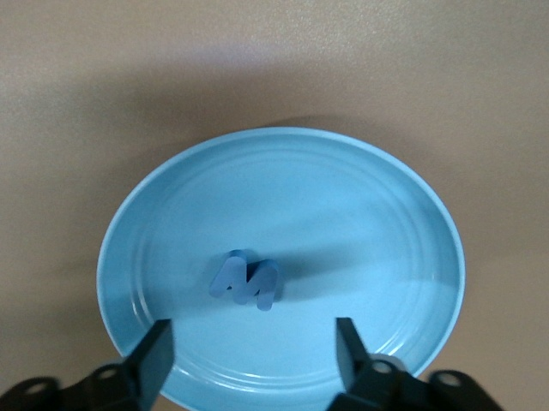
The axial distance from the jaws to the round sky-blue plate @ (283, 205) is 0.8 in.
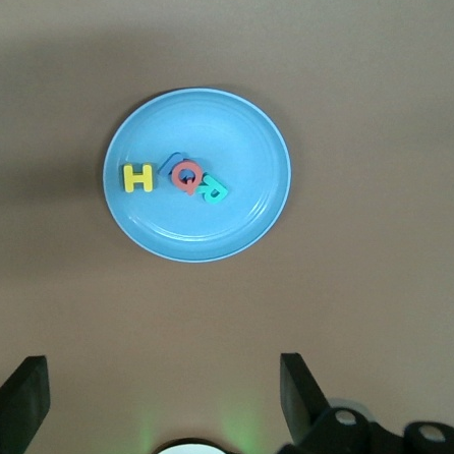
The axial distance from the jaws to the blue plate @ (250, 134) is 10.4 in.
